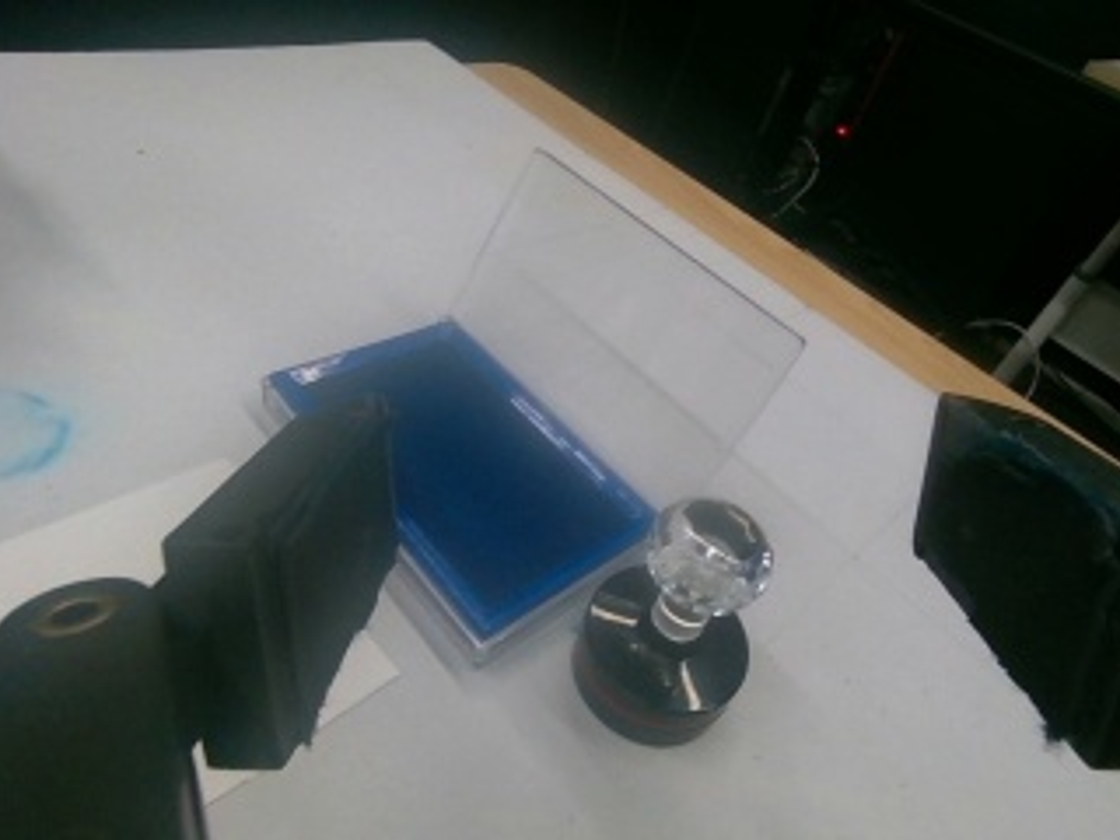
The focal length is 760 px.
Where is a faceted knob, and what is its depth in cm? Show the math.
Pixel: (708, 561)
Edge pixels: (666, 513), (728, 610)
Size in pixels = sqrt((728 - 666)^2 + (610 - 513)^2) = 115 px
Physical size ≈ 3.0 cm
Distance = focal length * physical size / size in pixels = 760 * 3.0 / 115 = 19.8 cm
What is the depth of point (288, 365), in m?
0.312
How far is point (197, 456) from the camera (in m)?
0.267
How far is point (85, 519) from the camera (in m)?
0.239
